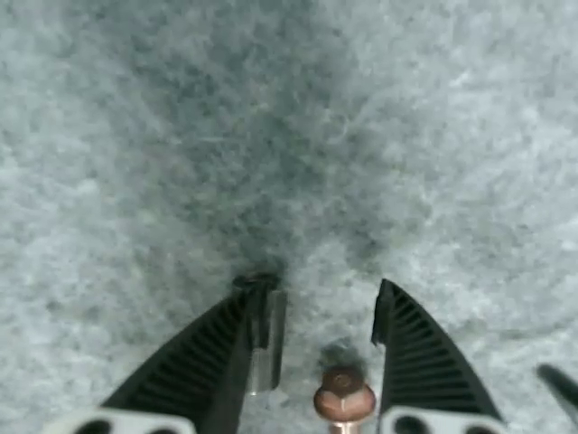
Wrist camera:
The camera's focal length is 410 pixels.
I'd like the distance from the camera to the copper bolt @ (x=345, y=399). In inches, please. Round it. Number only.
5

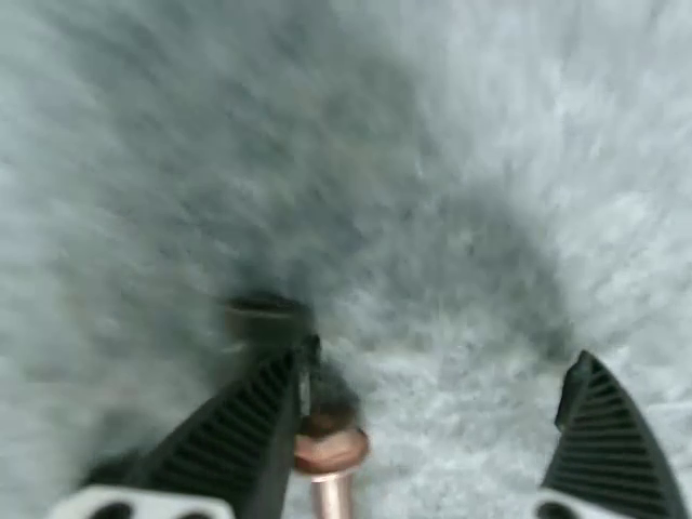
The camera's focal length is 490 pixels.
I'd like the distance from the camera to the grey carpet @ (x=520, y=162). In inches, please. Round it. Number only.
5

